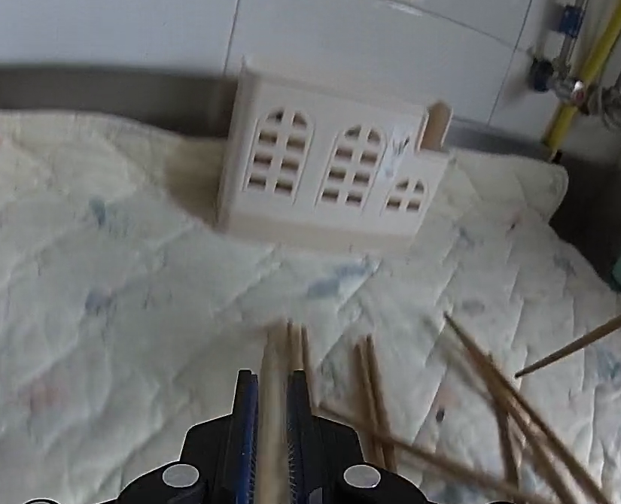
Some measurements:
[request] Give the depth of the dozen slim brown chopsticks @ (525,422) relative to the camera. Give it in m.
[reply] approximately 0.285 m
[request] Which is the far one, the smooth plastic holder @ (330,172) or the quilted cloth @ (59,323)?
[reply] the smooth plastic holder
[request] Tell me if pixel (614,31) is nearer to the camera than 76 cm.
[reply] yes
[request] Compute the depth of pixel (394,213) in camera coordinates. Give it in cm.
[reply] approximately 41.1 cm
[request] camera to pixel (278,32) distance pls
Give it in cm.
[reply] approximately 40.7 cm
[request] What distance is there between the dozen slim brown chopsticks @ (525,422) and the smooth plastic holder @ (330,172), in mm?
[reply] approximately 242 mm
